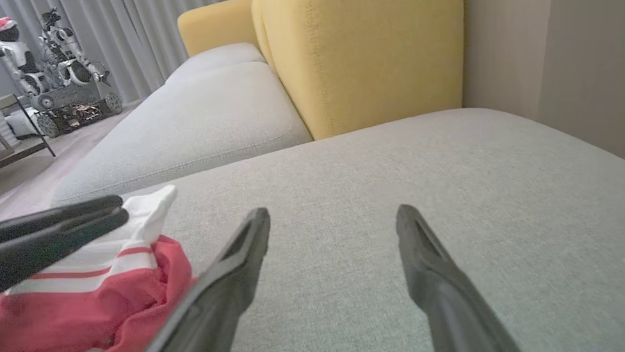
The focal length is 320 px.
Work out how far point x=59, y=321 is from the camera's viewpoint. Maybe 0.182 m.
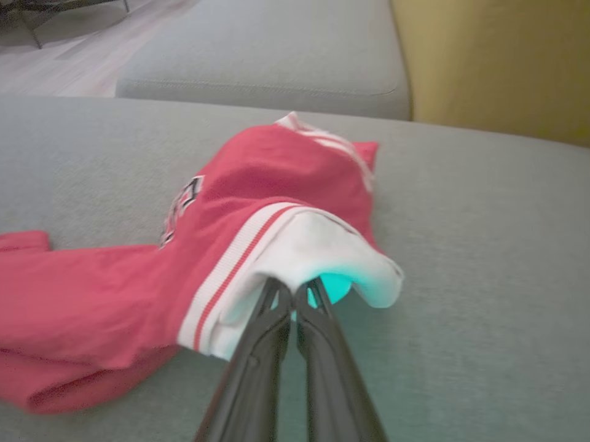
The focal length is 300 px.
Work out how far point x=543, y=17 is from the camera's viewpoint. Maybe 0.359 m.
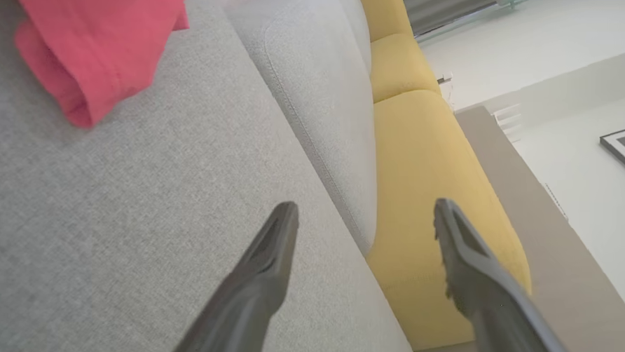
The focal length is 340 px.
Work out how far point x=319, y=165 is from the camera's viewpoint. Maybe 0.657 m.
